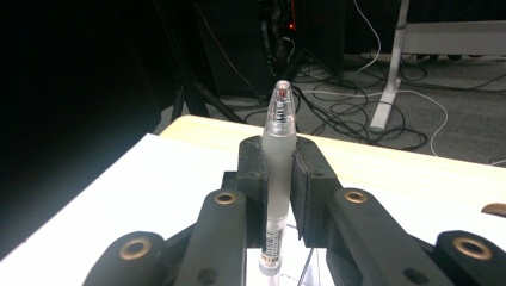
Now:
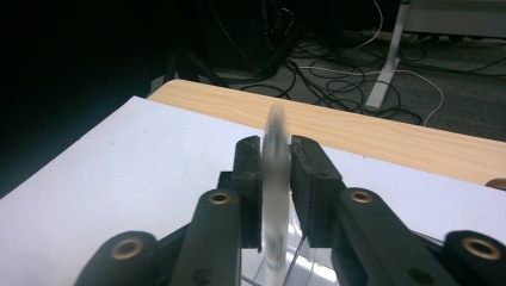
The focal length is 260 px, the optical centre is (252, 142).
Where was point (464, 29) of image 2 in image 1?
[461, 49]
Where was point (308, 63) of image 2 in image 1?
[311, 88]
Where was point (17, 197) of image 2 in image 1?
[43, 234]
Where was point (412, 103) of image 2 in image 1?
[416, 122]
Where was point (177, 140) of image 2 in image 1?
[189, 175]
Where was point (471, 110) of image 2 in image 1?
[477, 126]
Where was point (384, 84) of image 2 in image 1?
[387, 104]
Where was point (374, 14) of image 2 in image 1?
[372, 38]
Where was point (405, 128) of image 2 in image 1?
[404, 155]
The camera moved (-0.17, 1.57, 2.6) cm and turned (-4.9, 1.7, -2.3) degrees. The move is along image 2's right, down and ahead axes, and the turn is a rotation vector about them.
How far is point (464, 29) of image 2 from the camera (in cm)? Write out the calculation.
Match in image 1: (461, 49)
Lens distortion: small
Corrected for the turn = (461, 49) rotated by (4.9, -1.7, 2.3) degrees = (459, 34)
Shift in x = 459 - 464 = -5 px, too small to triangulate
Estimated depth ≈ 116.8 cm
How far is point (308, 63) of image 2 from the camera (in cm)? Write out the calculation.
Match in image 1: (311, 88)
Lens distortion: small
Corrected for the turn = (311, 88) rotated by (4.9, -1.7, 2.3) degrees = (307, 67)
Shift in y = 67 - 63 = 4 px, too small to triangulate
Estimated depth ≈ 163.3 cm
